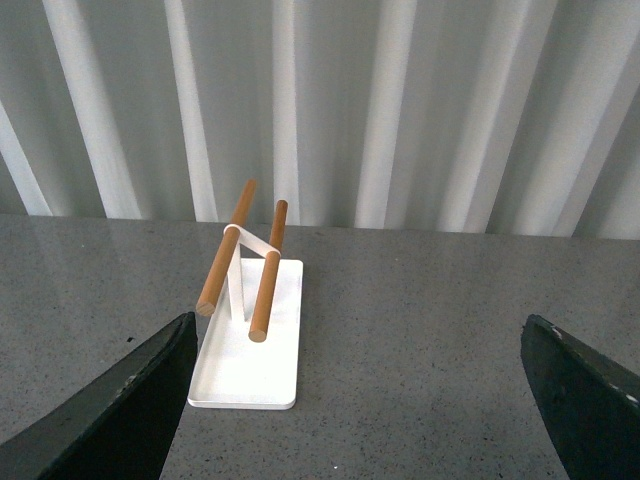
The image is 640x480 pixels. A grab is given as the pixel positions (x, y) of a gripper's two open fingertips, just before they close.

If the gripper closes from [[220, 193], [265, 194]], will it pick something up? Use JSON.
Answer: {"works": false, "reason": "misses"}

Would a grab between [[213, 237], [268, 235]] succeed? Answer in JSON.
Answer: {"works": true}

